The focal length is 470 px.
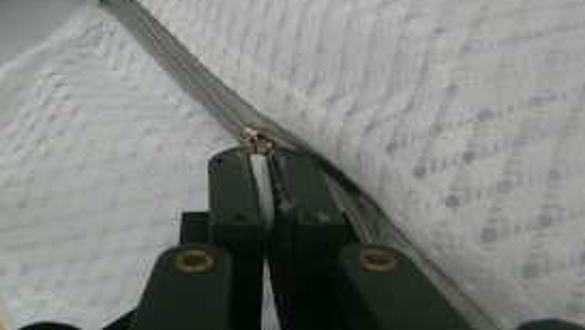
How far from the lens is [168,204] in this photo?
11.5cm

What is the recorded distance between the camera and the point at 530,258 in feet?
0.309

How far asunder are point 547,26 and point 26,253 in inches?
5.95

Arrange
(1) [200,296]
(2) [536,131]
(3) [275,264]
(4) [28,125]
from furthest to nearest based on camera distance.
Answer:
1. (4) [28,125]
2. (2) [536,131]
3. (3) [275,264]
4. (1) [200,296]

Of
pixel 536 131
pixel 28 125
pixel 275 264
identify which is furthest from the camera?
pixel 28 125

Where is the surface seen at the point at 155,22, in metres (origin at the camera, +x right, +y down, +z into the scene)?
(-0.047, -0.048, 0.154)

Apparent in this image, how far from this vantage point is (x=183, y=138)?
0.417 ft

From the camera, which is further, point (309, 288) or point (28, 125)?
point (28, 125)

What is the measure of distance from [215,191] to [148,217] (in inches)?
1.60

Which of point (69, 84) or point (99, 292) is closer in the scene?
point (99, 292)

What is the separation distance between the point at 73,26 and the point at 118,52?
0.025 m

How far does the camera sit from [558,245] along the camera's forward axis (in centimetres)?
9.9

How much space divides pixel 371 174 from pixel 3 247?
4.53 inches

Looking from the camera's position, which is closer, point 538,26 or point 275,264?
point 275,264

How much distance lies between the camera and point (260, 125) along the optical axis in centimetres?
11.9

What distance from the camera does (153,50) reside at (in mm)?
150

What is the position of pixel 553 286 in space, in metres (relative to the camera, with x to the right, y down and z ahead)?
(0.048, 0.022, 0.092)

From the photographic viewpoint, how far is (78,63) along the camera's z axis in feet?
0.516

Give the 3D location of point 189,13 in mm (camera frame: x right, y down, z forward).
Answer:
(-34, -50, 151)

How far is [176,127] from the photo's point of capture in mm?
131

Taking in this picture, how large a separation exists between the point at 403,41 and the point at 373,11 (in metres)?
0.012

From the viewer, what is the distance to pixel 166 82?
0.481 ft

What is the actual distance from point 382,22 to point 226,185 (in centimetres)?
6.7
